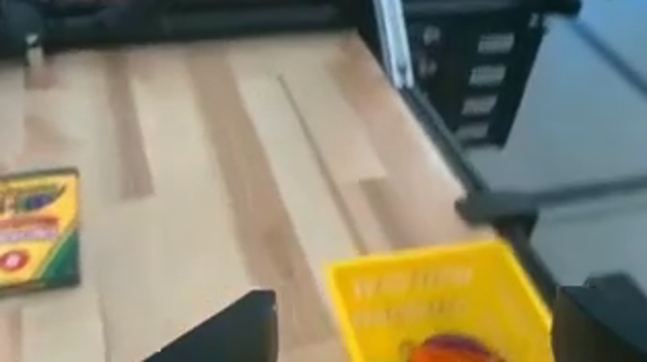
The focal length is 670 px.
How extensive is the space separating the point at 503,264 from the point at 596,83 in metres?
2.196

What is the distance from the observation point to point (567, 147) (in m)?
2.044

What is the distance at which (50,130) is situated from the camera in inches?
21.30

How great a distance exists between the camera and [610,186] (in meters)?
1.900

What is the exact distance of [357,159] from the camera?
54.1 centimetres

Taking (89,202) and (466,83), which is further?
(466,83)

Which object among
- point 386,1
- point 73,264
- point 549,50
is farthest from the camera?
point 549,50

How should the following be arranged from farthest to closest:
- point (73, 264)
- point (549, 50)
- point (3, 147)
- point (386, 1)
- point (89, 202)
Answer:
1. point (549, 50)
2. point (386, 1)
3. point (3, 147)
4. point (89, 202)
5. point (73, 264)

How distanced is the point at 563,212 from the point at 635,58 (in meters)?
1.095

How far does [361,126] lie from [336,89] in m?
0.059

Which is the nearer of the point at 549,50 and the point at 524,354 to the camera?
the point at 524,354

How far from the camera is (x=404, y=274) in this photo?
0.388 meters

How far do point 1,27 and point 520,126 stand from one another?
175.5cm

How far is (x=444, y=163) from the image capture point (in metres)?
0.547

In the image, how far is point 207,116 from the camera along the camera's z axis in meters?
0.570

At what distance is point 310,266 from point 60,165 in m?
0.208

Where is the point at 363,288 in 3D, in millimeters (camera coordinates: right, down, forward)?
(24, 63, 385)

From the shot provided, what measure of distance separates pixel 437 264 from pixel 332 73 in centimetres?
29.7

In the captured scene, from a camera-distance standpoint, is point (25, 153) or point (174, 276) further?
point (25, 153)

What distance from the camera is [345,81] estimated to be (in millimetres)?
631

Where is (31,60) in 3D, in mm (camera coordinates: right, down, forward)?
(-256, -106, 607)

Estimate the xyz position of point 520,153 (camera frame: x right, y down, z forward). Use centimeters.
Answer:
(59.9, -8.4, 199.3)

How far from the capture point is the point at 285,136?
1.831 ft
